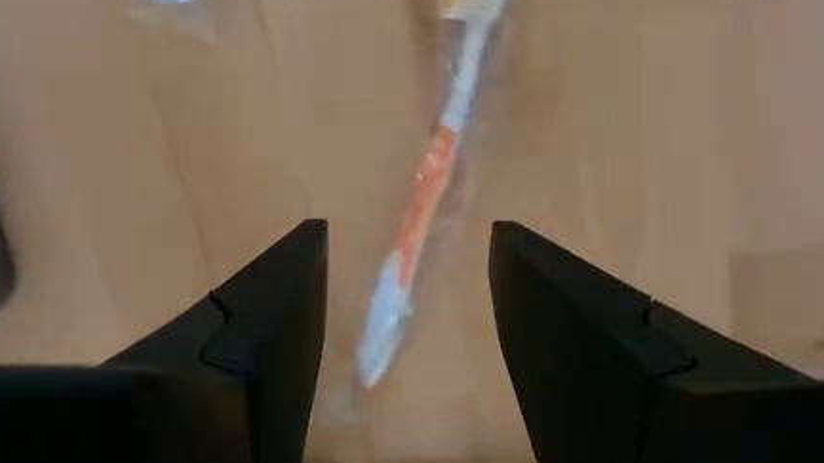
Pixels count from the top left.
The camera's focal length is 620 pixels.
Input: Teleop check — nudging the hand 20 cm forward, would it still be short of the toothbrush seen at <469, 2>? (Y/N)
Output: N
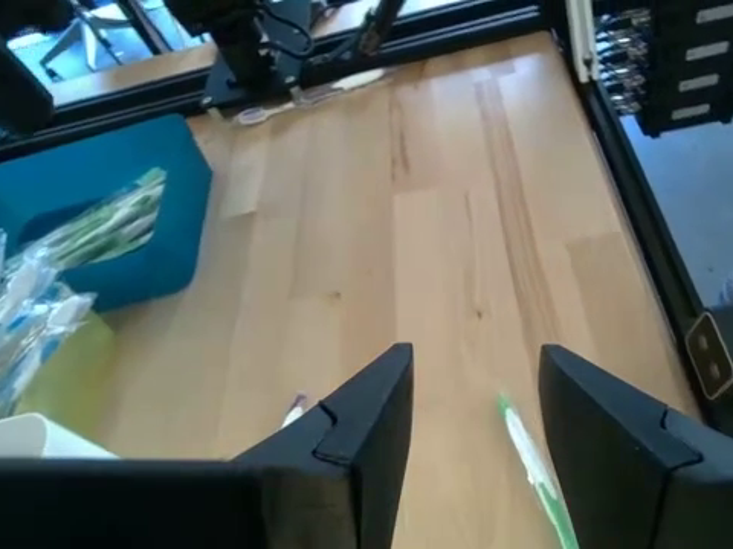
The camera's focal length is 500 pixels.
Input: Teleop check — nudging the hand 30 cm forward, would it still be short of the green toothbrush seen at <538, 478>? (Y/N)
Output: N
